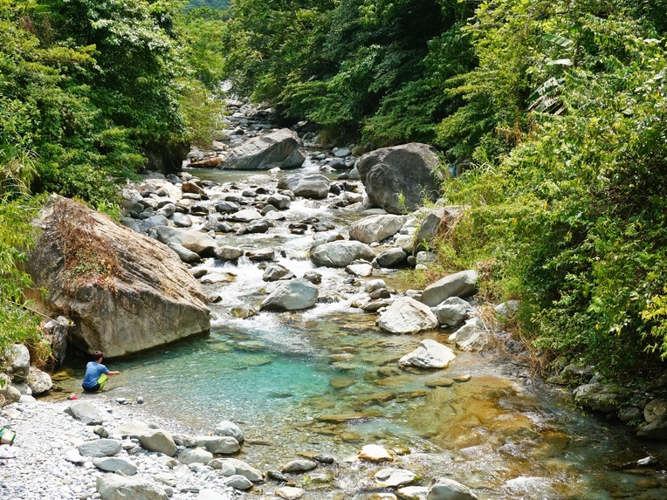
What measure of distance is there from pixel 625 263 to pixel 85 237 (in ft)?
21.4

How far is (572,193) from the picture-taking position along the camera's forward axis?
272 inches

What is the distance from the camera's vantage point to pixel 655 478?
5504 mm

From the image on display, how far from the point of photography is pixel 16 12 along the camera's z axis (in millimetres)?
12631

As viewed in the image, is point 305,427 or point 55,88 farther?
point 55,88

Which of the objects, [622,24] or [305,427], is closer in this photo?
[305,427]

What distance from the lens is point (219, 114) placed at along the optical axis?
26.7m

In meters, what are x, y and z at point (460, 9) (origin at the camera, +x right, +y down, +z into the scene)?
(3.88, -7.37, 20.20)

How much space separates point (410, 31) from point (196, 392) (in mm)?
19478

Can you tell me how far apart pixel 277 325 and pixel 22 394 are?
4.10 metres

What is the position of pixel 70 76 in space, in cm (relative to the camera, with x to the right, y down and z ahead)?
(-509, -336, 1258)

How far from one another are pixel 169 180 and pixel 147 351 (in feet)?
38.4

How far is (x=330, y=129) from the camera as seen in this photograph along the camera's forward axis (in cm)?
2908

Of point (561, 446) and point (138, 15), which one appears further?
point (138, 15)

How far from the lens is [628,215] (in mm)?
6389

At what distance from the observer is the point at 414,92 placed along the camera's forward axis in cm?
2170

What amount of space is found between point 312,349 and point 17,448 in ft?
14.4

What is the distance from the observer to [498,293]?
9.62 meters

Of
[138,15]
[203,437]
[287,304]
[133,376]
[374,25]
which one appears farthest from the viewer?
[374,25]

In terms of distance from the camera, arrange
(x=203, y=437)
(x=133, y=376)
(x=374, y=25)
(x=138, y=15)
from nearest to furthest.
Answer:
(x=203, y=437) < (x=133, y=376) < (x=138, y=15) < (x=374, y=25)

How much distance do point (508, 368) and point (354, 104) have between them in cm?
1946

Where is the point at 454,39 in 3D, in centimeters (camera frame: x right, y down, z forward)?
(349, -607, 1905)

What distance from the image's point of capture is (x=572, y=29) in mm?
9604
